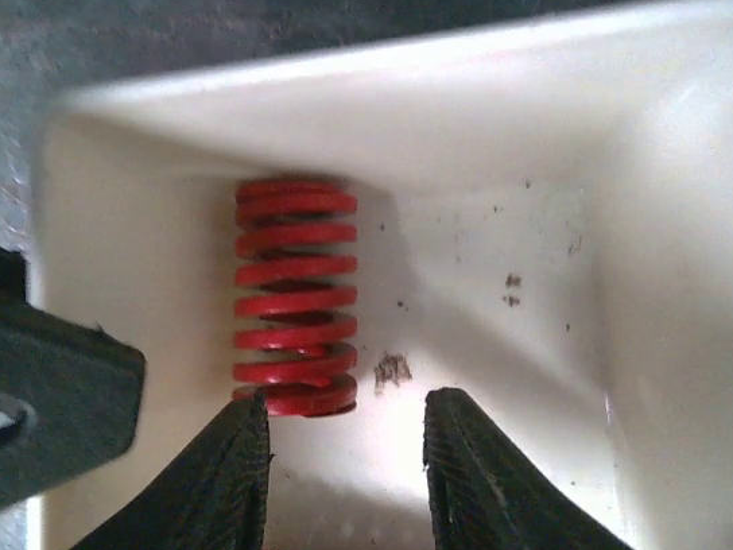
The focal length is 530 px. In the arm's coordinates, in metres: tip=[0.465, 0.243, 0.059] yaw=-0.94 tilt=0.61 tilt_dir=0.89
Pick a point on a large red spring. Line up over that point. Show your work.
Large red spring: pixel (295, 297)
Where the gripper would land: (358, 392)
Gap right in the picture ≈ -0.013 m
Gap up in the picture ≈ 0.023 m
Picture right, in the arm's axes = (cos(yaw), sin(yaw)) = (cos(-0.94), sin(-0.94)) = (0.590, -0.808)
Picture up, in the arm's axes = (-sin(yaw), cos(yaw)) = (0.808, 0.590)
Move = gap right · picture right + gap up · picture up = -0.013 · (0.590, -0.808) + 0.023 · (0.808, 0.590) = (0.011, 0.024) m
Target = tip + move = (0.465, 0.243) + (0.011, 0.024) = (0.476, 0.267) m
Length of the move = √(0.011² + 0.024²) = 0.026 m
Lined up already (within 0.02 m)? 0.026 ≥ 0.02, so no
